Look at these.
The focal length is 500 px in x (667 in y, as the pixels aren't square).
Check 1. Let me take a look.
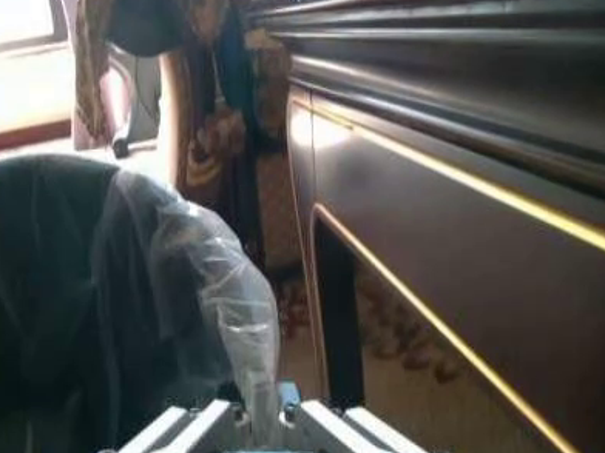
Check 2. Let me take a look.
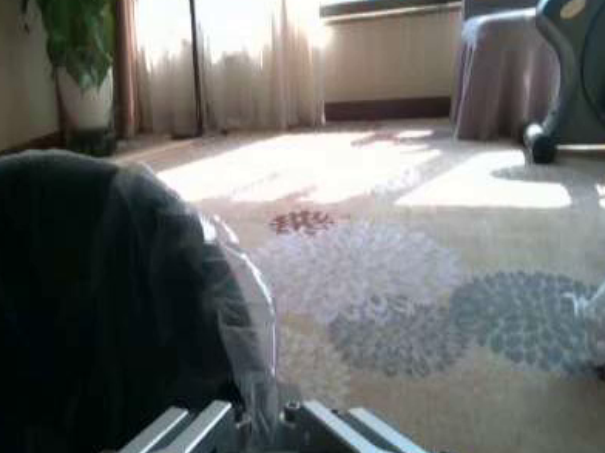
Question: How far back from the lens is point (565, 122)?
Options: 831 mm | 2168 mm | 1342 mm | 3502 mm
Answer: 2168 mm

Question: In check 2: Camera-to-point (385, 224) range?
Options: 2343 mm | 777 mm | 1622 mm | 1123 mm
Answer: 1622 mm

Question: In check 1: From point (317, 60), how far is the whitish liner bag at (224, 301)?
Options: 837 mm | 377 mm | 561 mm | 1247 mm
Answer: 377 mm

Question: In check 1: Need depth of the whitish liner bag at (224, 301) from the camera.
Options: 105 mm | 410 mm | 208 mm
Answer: 208 mm

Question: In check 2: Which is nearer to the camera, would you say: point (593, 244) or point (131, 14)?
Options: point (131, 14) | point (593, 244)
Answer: point (593, 244)

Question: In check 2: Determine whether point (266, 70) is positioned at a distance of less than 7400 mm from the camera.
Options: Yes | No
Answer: Yes

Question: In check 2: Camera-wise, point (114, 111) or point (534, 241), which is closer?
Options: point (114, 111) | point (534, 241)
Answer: point (534, 241)

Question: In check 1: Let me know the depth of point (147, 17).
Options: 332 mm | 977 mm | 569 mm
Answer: 977 mm

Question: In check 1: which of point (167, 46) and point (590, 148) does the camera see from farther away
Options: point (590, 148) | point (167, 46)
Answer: point (167, 46)

